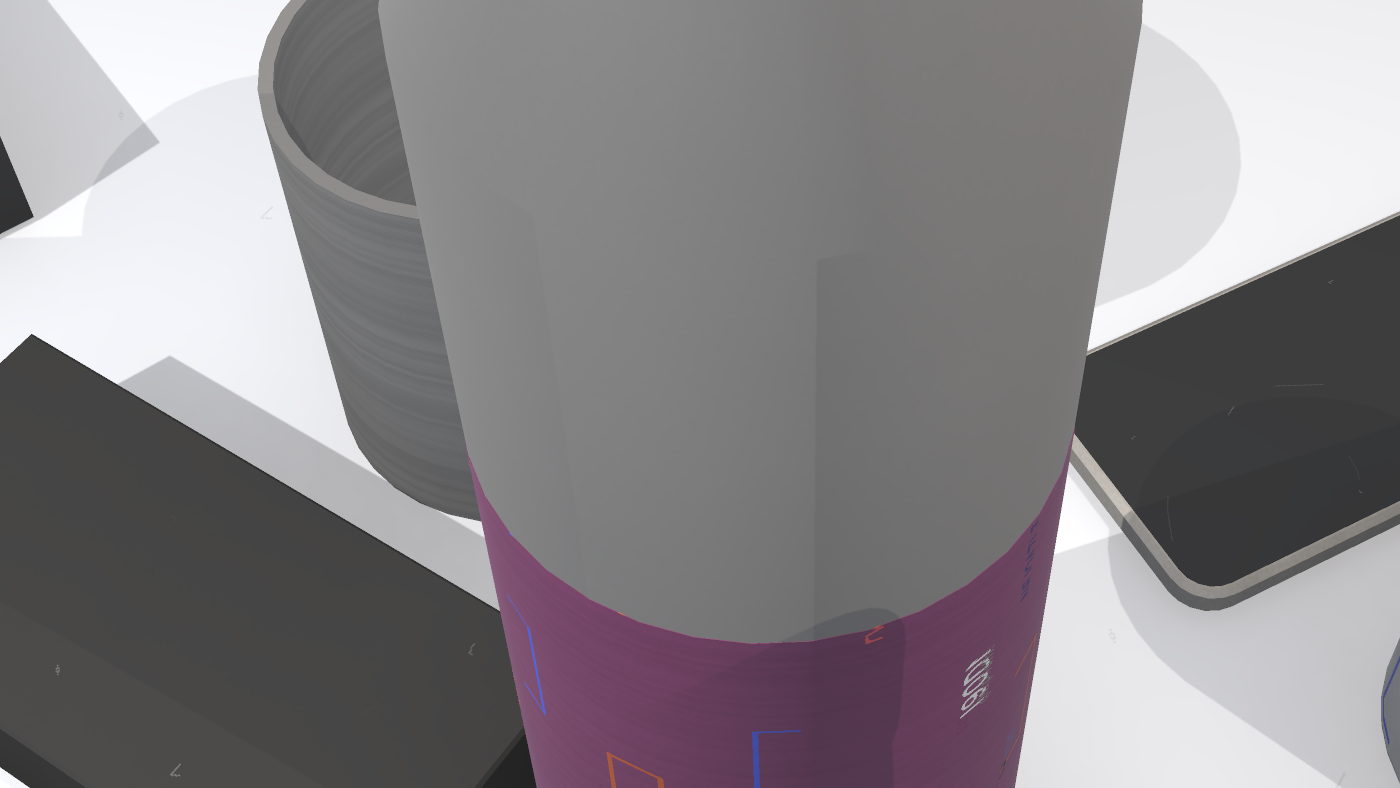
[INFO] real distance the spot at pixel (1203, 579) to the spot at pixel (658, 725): 0.187 m
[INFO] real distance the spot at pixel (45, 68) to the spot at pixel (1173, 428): 0.306 m
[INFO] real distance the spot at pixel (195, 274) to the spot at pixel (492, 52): 0.322 m
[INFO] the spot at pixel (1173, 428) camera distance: 0.490 m
